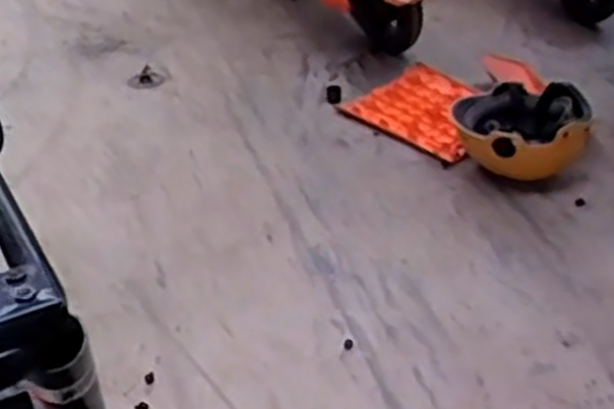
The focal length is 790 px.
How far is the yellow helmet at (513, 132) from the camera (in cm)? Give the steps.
Edge pixels: (452, 121), (592, 121)
True size ≈ 28.2 cm
Size in pixels = 592 - 452 = 140 px
Distance = focal length × true size / size in pixels = 790 × 28.2 / 140 = 159.1 cm
